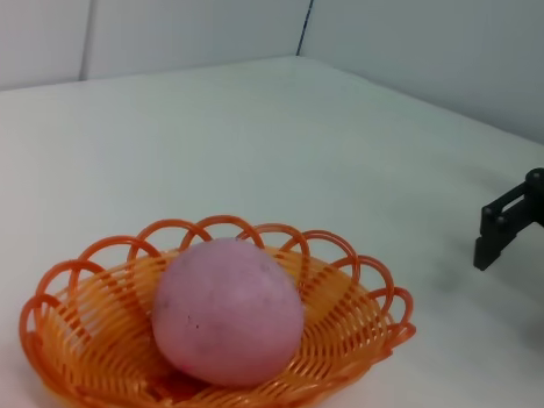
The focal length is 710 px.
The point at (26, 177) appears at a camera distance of 41.0 cm.
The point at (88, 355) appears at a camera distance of 26.9 cm.
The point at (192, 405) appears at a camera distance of 26.8 cm.
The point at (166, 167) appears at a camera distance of 46.6 cm.
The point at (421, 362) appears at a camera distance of 33.5 cm.
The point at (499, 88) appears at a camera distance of 74.1 cm.
